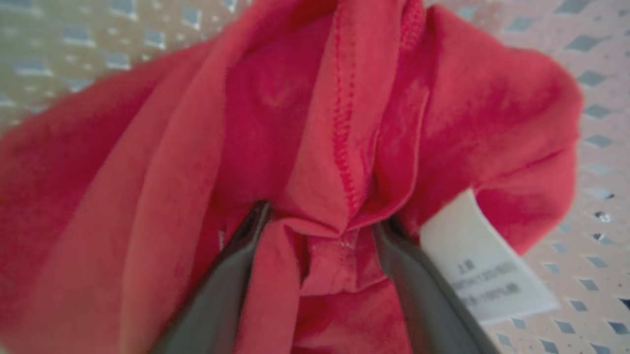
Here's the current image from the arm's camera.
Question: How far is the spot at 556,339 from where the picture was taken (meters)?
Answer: 0.103

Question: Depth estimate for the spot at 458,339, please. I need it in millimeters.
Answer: 53

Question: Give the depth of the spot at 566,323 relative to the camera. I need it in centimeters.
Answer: 10.2

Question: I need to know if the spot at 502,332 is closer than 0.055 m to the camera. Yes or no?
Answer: no

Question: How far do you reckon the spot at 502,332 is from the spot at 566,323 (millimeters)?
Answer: 28

